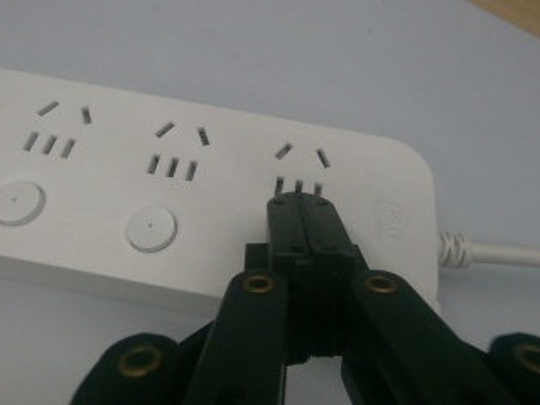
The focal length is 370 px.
Input: The spot at [421, 134] nearer to the lens than the spot at [409, 314]?
Output: no
Input: The spot at [152, 81] nearer to the lens than the spot at [343, 183]?
Output: no
Input: Depth of the spot at [503, 149] from the viewer? (in millimeters)
Output: 180
Input: depth from camera for the spot at [397, 88]
(in millimeters)
Output: 190
Input: I'd like the distance from the camera to the spot at [127, 46]. (in millimeters)
Output: 185
